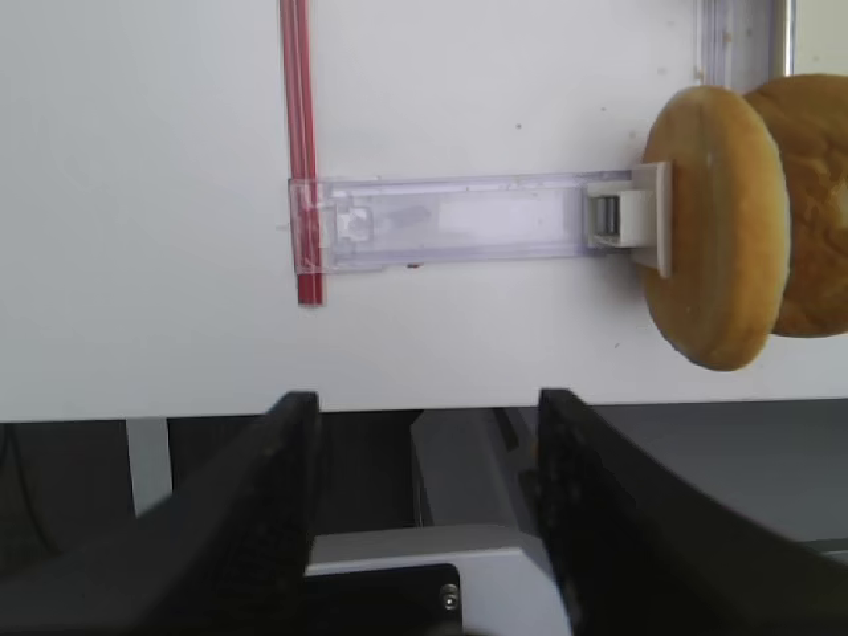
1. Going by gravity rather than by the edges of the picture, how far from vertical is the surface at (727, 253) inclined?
4 deg
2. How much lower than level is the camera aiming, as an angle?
78 deg
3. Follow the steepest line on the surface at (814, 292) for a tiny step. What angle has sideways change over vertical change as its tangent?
30 deg
